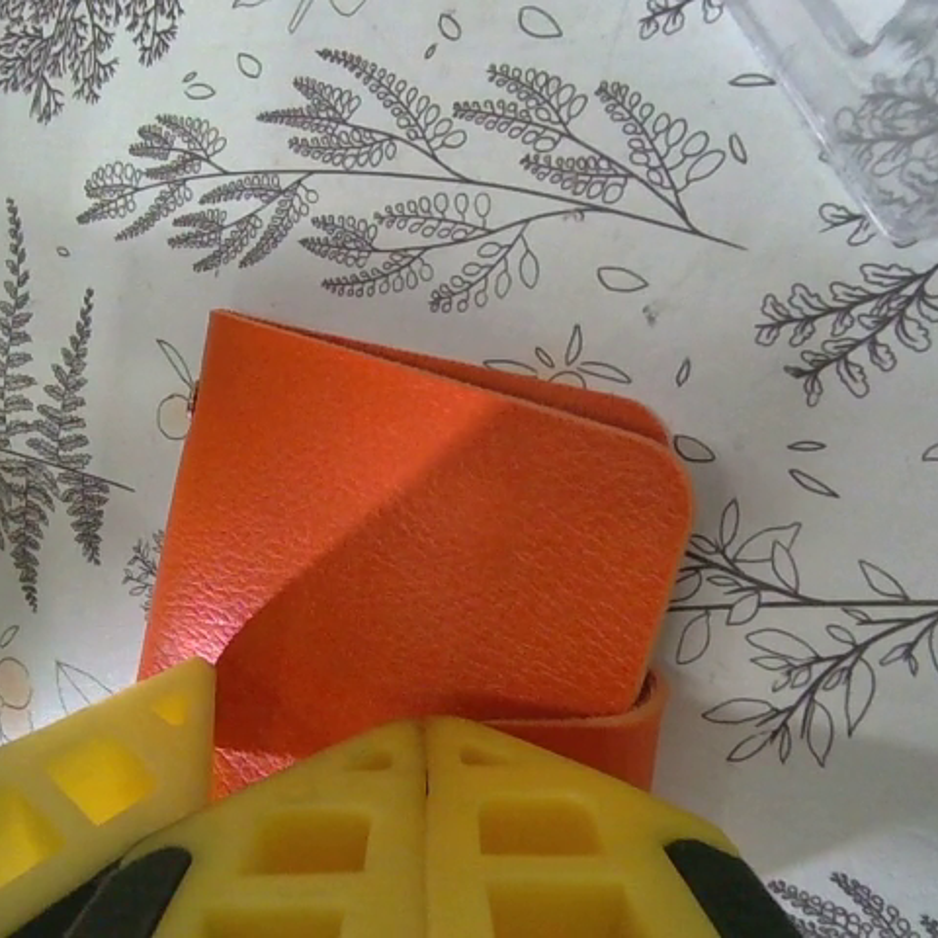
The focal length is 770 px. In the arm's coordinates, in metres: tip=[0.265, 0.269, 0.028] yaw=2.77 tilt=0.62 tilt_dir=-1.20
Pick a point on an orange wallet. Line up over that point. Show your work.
Orange wallet: at (413, 536)
Where the gripper would land: (476, 718)
Error right in the image ≈ -0.002 m
Error up in the image ≈ 0.027 m
Image right, in the arm's axes = (cos(yaw), sin(yaw)) = (cos(2.77), sin(2.77)) = (-0.932, 0.363)
Image up, in the arm's axes = (-sin(yaw), cos(yaw)) = (-0.363, -0.932)
Move = error right · image right + error up · image up = -0.002 · (-0.932, 0.363) + 0.027 · (-0.363, -0.932) = (-0.008, -0.026) m
Target = tip + move = (0.265, 0.269) + (-0.008, -0.026) = (0.257, 0.243) m
Distance to move = √((-0.008)² + (-0.026)²) = 0.027 m
Lined up before the move (within 0.02 m)? 0.027 ≥ 0.02, so no
